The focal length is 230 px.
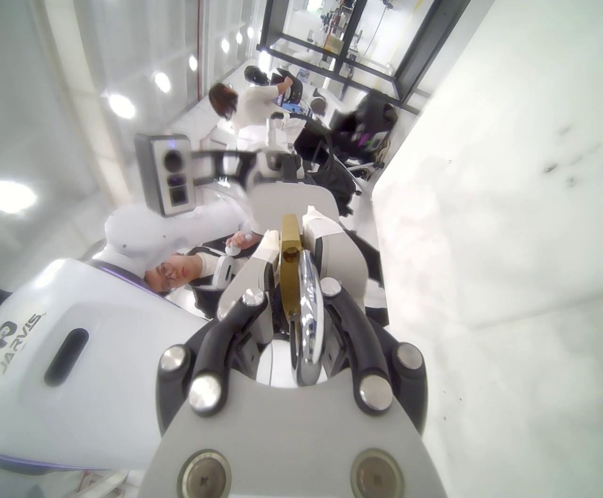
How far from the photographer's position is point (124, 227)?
1.378 feet

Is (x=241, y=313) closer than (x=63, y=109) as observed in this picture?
Yes

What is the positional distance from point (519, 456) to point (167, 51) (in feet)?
15.831

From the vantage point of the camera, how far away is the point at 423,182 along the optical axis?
352mm

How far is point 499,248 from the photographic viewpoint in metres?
0.201

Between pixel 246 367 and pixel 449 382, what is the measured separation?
9.19 inches

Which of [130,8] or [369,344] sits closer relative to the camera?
[369,344]

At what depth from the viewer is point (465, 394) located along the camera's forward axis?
7.56 inches

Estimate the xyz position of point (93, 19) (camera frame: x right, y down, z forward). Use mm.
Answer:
(-2195, -2385, 2097)

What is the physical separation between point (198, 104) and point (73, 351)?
5.398 metres

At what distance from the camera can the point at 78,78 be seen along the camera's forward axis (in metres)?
2.226

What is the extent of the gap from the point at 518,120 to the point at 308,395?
31.4 centimetres

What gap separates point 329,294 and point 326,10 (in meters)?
4.001

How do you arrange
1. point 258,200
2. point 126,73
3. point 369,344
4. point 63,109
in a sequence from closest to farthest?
1. point 369,344
2. point 258,200
3. point 63,109
4. point 126,73

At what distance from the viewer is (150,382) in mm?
291

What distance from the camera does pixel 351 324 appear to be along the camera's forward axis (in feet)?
0.245

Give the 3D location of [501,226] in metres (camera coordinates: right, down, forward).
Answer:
(0.192, -0.015, 0.205)

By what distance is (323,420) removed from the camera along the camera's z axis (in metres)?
0.053

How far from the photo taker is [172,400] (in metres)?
0.062

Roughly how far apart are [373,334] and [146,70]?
4459mm

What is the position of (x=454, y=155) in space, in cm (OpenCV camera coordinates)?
(21.2, -11.7, 29.7)

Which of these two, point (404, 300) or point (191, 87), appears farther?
point (191, 87)

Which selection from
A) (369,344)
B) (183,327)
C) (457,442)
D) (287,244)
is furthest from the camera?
(183,327)
